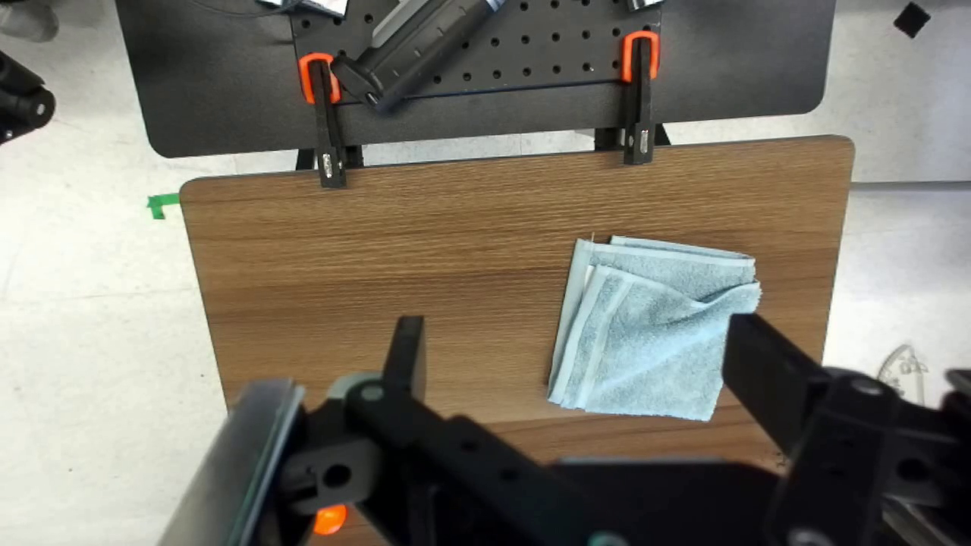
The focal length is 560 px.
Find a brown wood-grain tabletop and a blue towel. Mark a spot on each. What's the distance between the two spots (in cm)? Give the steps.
Brown wood-grain tabletop: at (363, 251), depth ~ 52.4 cm
Blue towel: at (652, 342), depth ~ 54.4 cm
Offset in the image plane ~ 29.2 cm
Depth offset = 54.4 - 52.4 = 2.0 cm
Distance = sqrt(offset in the image plane**2 + depth offset**2) = sqrt(29.2**2 + 2.0**2) = 29.3 cm
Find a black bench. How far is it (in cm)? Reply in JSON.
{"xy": [485, 113], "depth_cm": 48.8}
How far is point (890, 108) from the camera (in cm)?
116.4
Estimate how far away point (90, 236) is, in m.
1.24
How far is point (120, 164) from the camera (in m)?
1.19
